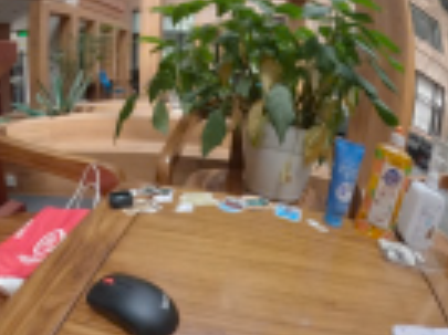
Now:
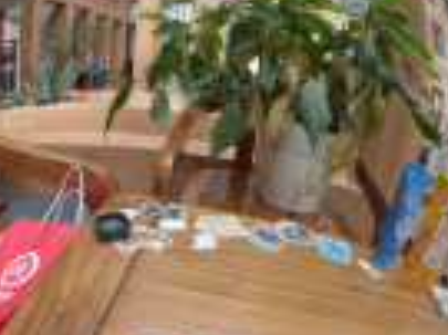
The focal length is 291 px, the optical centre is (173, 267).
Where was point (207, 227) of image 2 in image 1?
[188, 199]
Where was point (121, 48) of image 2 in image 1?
[127, 58]
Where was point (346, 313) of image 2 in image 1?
[286, 249]
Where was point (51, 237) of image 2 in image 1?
[74, 218]
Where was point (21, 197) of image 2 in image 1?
[38, 199]
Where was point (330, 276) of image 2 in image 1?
[277, 228]
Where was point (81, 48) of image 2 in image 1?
[88, 59]
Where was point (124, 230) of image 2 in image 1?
[129, 201]
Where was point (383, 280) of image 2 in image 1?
[330, 234]
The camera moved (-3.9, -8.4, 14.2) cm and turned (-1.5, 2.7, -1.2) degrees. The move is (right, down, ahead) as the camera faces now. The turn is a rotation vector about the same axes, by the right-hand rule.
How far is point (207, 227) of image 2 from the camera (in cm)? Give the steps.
Match in image 1: (188, 199)
Lens distortion: small
Corrected for the turn = (188, 199) rotated by (1.5, -2.7, 1.2) degrees = (176, 191)
Parallax in y = 191 − 227 = -36 px
Pixels from centre = 191 − 267 = -76 px
Depth = (focal length × move down − pixels from centre × move ahead) / parallax = (291 × (-8.4) − (-76) × 14.2) / (-36) = (-2444.4 − (-1079.2)) / (-36) = -1365.2 / (-36) = 37.9 cm
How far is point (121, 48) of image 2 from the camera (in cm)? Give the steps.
Match in image 1: (127, 58)
Lens distortion: too large to triangulate
Depth by eye ≈ 508.5 cm
